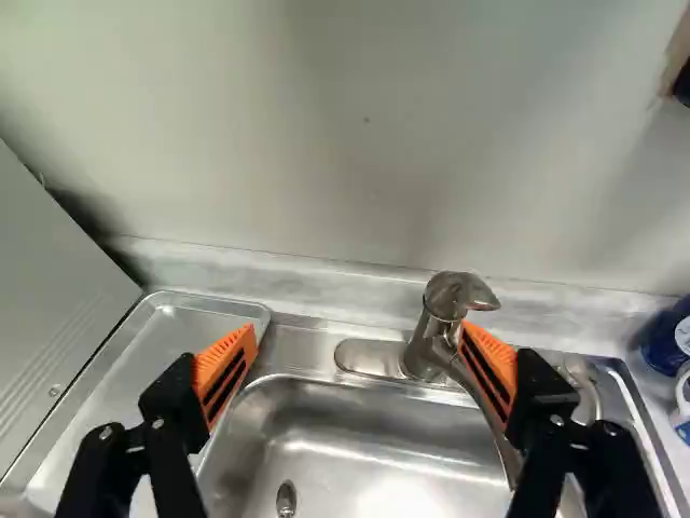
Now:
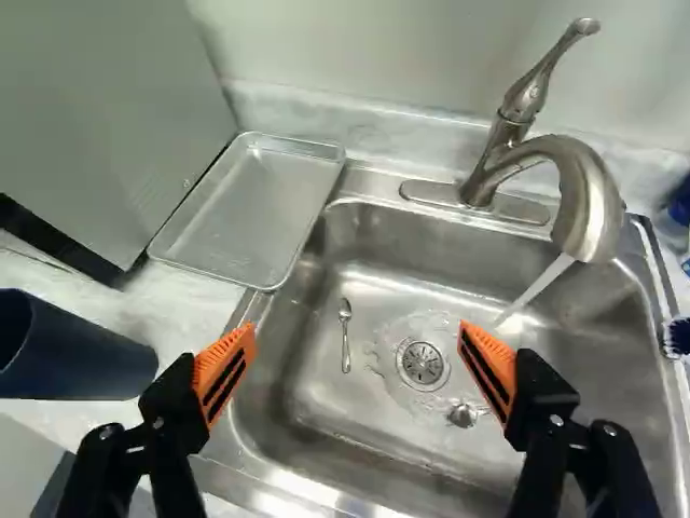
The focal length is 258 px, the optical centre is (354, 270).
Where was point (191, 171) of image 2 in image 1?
[65, 368]
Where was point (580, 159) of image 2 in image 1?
hidden
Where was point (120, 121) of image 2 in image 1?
out of view
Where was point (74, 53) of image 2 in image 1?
out of view
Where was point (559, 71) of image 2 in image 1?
[487, 235]
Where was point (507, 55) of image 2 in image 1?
[427, 224]
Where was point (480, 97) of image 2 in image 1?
[408, 251]
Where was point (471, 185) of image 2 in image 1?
[413, 358]
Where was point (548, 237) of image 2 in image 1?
hidden
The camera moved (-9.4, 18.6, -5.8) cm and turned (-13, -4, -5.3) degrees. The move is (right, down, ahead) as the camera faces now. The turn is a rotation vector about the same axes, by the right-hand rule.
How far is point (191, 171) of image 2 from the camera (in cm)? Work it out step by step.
In image 1: (65, 368)
Lens distortion: too large to triangulate
Depth by eye ~ 44.2 cm
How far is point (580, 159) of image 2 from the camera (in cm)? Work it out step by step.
In image 1: hidden, so can't triangulate
Depth by eye ~ 22.1 cm
